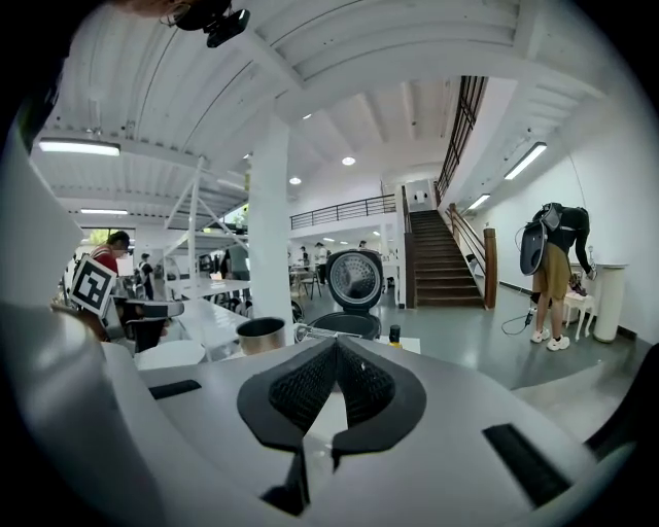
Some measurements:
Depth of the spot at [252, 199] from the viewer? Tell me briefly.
Looks like 3.7 ft.
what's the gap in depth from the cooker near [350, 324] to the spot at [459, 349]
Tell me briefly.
The spot at [459, 349] sits 2.1 ft further back.
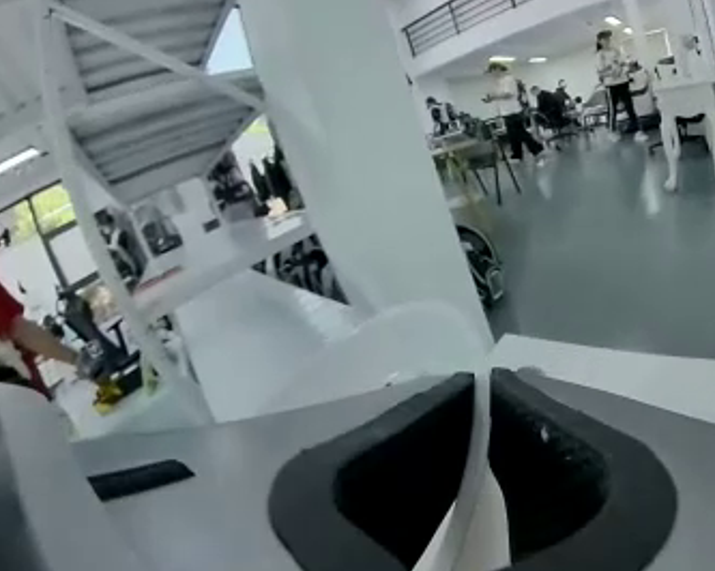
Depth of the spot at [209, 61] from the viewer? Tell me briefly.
Looks like 4.5 ft.
